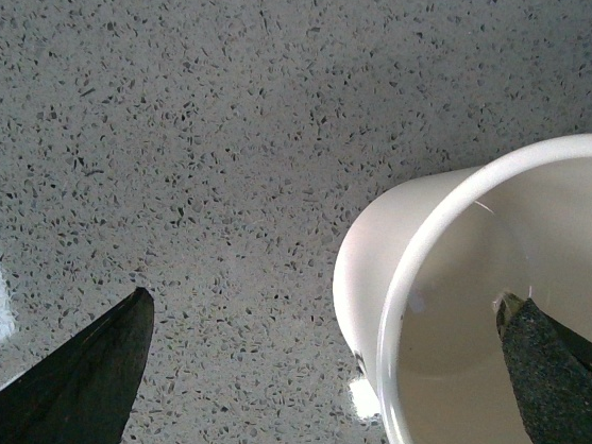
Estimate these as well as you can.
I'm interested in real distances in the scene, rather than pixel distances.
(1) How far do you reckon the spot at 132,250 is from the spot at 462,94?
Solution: ~143 mm
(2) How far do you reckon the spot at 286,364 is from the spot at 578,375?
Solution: ~108 mm
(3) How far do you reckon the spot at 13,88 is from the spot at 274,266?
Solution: ~120 mm
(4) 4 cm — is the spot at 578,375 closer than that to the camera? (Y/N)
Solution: N
